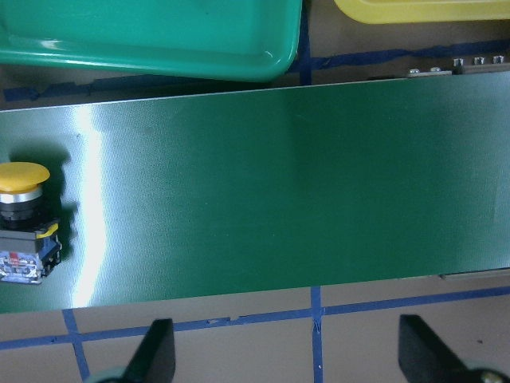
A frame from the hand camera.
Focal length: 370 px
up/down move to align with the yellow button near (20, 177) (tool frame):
up by 2.3in
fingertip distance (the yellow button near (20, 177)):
7.8in
